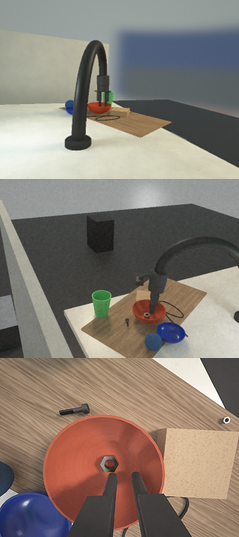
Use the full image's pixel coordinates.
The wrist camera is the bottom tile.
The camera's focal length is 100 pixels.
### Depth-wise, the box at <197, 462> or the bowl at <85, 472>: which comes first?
The box

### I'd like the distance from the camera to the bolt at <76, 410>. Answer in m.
0.148 metres

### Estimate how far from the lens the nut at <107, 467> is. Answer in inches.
6.2 inches

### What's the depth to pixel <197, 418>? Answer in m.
0.159 metres

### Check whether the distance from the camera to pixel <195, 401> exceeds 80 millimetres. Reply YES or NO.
YES

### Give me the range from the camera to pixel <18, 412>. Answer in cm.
16.0 centimetres

